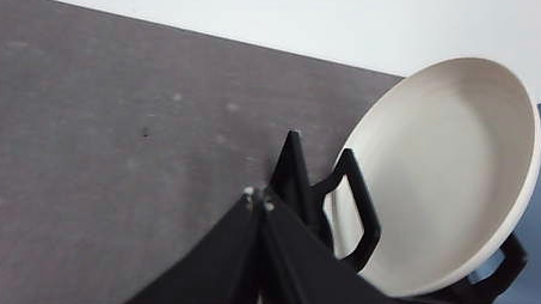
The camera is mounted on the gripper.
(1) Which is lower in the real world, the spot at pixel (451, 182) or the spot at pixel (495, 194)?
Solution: the spot at pixel (451, 182)
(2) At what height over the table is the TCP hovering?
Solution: 22.6 cm
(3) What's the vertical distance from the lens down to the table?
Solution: 30.9 cm
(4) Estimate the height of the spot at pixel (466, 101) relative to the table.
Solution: 14.9 cm
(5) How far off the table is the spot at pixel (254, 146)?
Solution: 0.0 cm
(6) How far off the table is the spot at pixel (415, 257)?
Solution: 5.5 cm
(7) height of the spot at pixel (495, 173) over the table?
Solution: 13.3 cm
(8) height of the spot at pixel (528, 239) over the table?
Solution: 6.0 cm
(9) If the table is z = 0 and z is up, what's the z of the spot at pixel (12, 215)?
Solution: 0.0 cm
